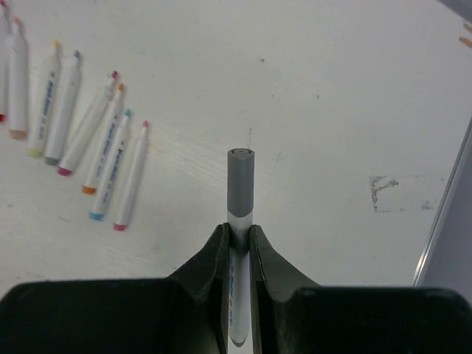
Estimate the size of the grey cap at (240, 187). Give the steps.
Real size ~ 3.1 cm
Opposite edges: (240, 148), (240, 217)
Apparent size = 217 - 148 = 69 px
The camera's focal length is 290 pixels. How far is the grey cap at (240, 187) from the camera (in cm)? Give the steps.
Distance = focal length * real size / apparent size = 290 * 3.1 / 69 = 13.0 cm
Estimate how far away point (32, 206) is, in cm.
27.2
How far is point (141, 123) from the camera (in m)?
0.29
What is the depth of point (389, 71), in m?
0.35
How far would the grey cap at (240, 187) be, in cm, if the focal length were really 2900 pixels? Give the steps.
Distance = focal length * real size / apparent size = 2900 * 3.1 / 69 = 130.3 cm
